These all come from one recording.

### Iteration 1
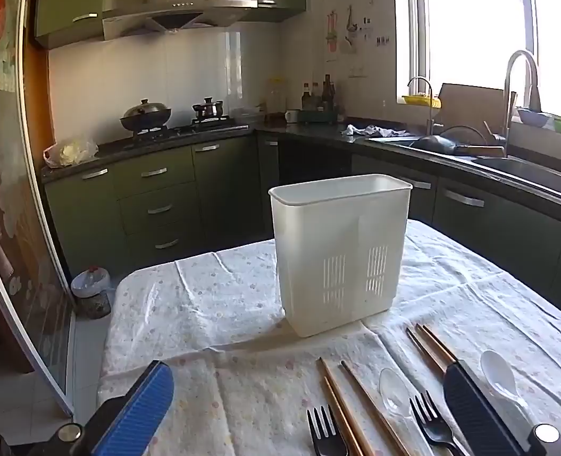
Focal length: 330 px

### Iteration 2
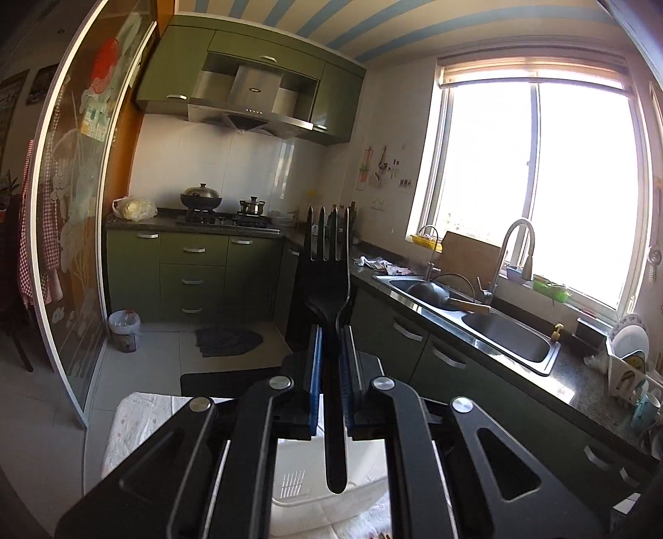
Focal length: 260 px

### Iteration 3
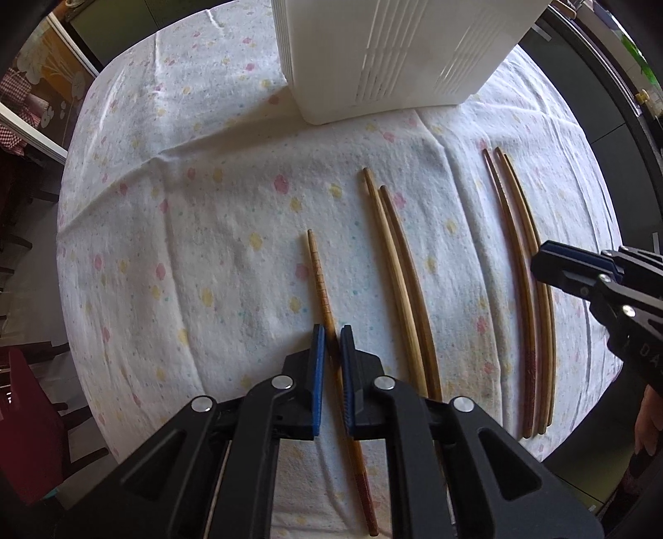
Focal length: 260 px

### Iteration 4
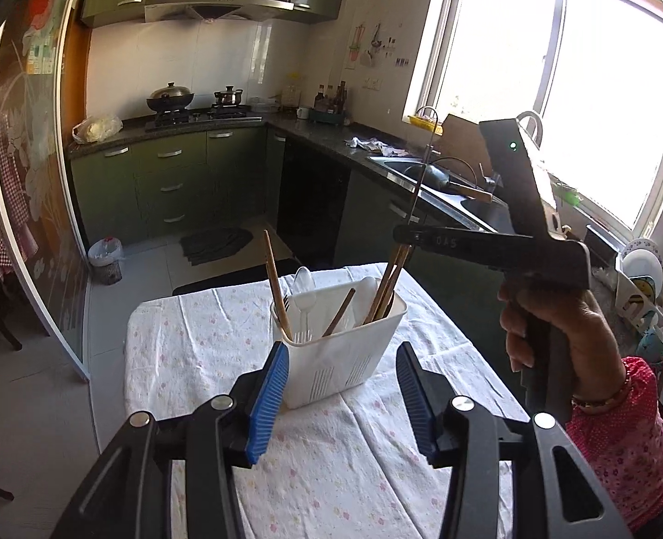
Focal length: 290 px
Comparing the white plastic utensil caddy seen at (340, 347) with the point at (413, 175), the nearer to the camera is the white plastic utensil caddy seen at (340, 347).
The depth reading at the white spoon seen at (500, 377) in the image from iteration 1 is 0.26m.
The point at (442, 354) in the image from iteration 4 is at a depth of 0.46m.
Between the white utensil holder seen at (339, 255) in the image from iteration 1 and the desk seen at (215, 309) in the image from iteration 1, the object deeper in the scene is the desk.
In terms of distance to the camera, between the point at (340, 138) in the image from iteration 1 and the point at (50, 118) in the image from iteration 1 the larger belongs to the point at (50, 118) in the image from iteration 1.
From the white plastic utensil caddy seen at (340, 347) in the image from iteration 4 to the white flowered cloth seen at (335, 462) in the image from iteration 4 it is 0.16m.
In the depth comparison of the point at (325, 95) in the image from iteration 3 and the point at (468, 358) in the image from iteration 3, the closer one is the point at (325, 95) in the image from iteration 3.
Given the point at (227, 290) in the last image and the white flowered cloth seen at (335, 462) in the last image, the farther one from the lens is the point at (227, 290) in the last image.
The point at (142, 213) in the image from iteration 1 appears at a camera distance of 1.79m.
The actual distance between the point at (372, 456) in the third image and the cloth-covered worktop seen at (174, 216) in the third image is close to 0.19m.
